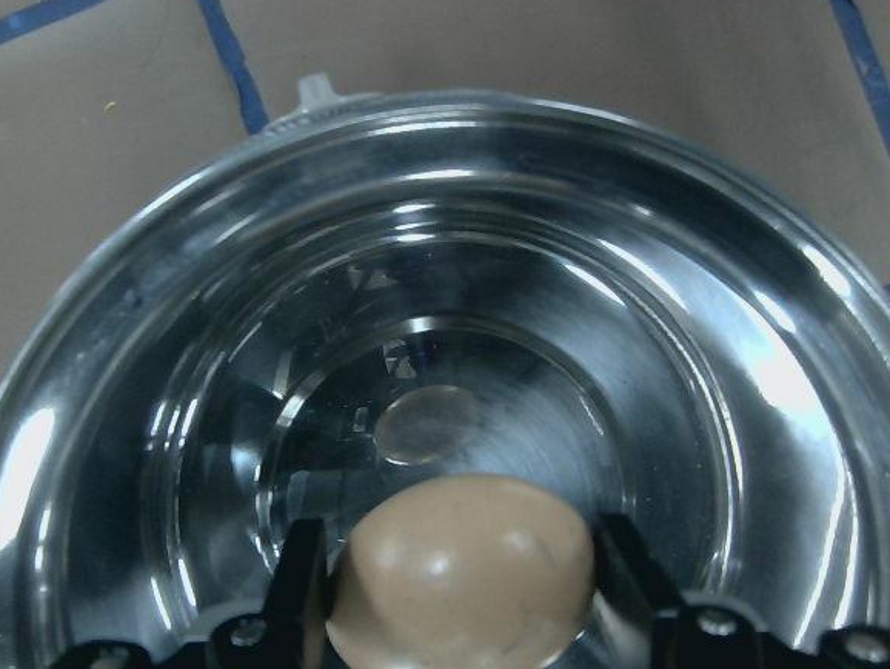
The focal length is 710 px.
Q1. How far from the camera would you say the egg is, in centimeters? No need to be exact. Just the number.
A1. 14

